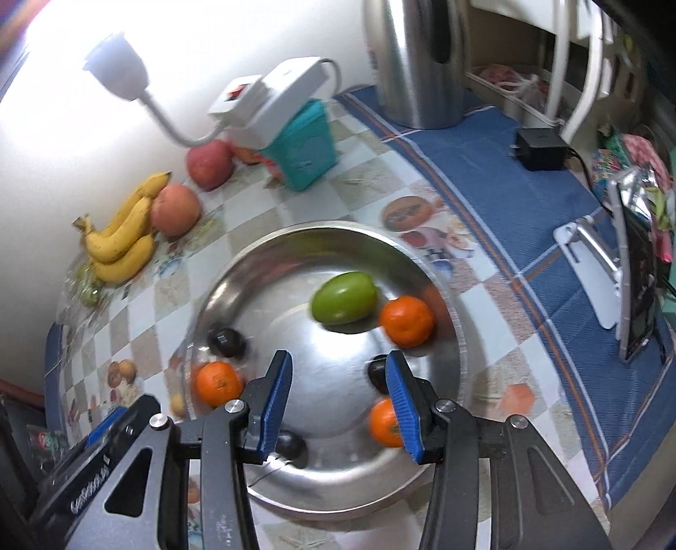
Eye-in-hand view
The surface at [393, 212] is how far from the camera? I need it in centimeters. 23.7 cm
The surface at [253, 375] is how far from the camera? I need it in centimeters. 21.4 cm
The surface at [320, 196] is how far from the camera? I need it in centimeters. 27.0 cm
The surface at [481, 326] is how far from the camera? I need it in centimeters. 17.9 cm
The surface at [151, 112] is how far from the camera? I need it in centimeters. 10.7 cm
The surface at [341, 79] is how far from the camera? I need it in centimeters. 33.7 cm
